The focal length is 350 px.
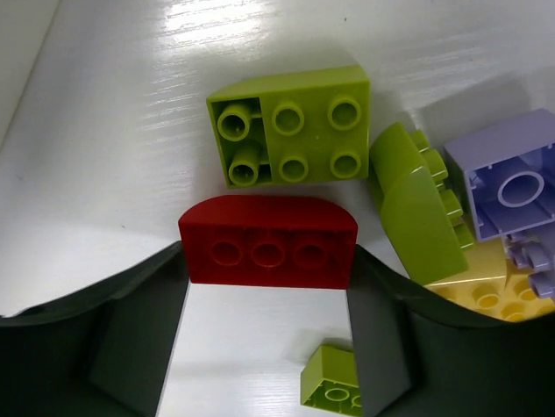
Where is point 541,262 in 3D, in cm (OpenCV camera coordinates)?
(9.0, 1.9, 11.7)

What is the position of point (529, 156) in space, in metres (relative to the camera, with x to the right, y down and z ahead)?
(0.078, -0.016, 0.106)

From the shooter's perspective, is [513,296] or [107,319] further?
[513,296]

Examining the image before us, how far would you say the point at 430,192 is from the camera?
0.099 m

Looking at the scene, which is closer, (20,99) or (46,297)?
(20,99)

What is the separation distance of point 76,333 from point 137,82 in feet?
0.272

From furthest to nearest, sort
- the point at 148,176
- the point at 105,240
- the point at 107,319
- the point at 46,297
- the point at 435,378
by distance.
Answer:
1. the point at 46,297
2. the point at 105,240
3. the point at 148,176
4. the point at 107,319
5. the point at 435,378

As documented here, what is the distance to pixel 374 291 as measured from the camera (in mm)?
98

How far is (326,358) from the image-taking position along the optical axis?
0.183 metres

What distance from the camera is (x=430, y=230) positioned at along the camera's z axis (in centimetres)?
10.7

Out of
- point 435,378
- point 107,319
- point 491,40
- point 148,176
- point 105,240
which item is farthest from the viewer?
point 105,240

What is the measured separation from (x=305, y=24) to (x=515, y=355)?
0.099 metres

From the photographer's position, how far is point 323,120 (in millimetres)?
101

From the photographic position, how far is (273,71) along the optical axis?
0.112 meters

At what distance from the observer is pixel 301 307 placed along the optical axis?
0.580ft

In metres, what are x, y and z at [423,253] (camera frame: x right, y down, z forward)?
(0.048, 0.015, 0.113)

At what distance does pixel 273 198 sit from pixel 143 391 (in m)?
0.079

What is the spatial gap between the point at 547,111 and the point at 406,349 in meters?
0.092

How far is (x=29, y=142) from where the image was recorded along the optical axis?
132 mm

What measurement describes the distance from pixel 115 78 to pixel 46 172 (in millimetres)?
54

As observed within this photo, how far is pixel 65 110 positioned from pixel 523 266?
18.7 cm

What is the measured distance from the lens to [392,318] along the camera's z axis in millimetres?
81

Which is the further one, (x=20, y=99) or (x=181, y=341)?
(x=181, y=341)
